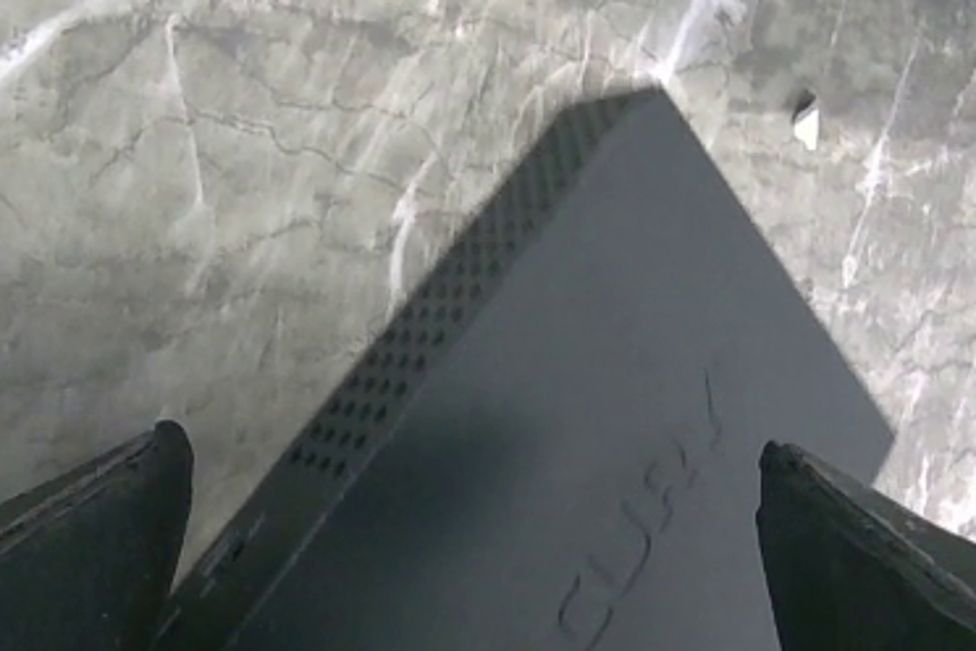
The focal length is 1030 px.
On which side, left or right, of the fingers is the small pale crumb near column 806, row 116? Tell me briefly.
I'm going with right.

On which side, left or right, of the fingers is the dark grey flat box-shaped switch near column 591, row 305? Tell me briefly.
I'm going with right.

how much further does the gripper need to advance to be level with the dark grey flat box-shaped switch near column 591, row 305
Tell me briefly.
About 3.3 cm.

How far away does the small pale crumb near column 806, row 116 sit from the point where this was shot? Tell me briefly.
The depth is 23.9 cm.

